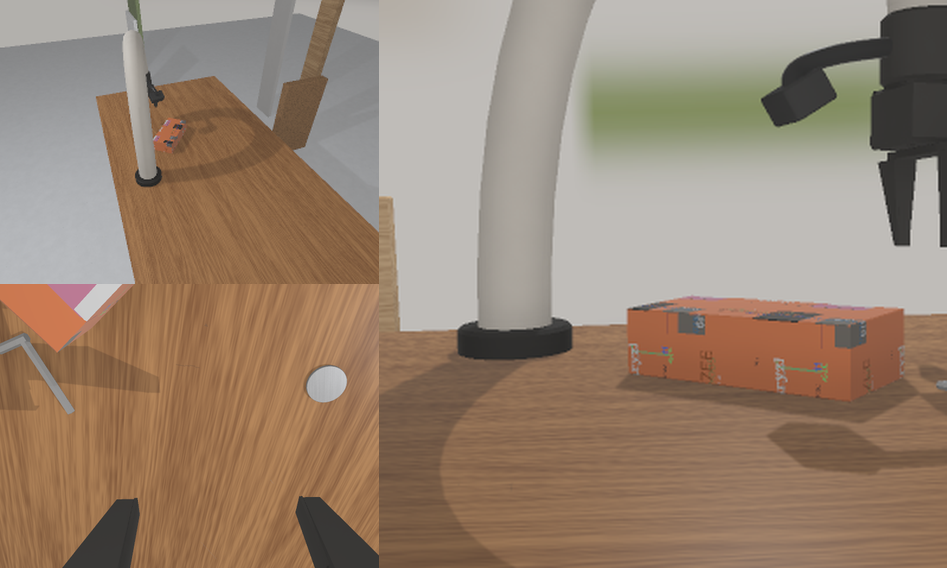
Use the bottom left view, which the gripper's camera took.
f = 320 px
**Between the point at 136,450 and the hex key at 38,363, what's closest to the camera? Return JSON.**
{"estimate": "hex key at 38,363"}

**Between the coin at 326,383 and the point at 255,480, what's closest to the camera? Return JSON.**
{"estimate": "coin at 326,383"}

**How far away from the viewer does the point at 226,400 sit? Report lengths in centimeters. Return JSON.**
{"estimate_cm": 18.6}

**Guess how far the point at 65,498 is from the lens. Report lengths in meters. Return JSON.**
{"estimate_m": 0.233}

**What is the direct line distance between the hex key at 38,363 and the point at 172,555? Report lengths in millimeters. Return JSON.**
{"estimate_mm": 174}

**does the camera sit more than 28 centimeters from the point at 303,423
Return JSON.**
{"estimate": false}

